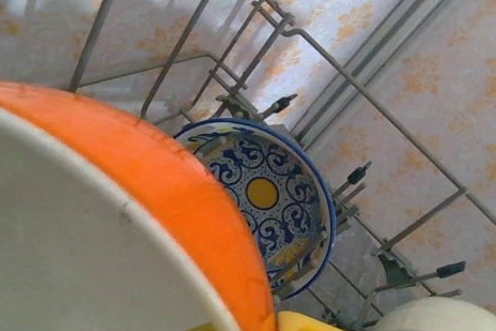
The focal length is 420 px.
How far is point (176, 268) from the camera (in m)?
0.060
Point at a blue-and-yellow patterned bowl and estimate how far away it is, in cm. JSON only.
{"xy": [262, 195], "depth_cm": 29.7}
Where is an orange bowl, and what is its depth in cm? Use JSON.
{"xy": [167, 179], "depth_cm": 7.2}
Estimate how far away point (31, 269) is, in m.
0.120
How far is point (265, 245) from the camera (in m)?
0.301
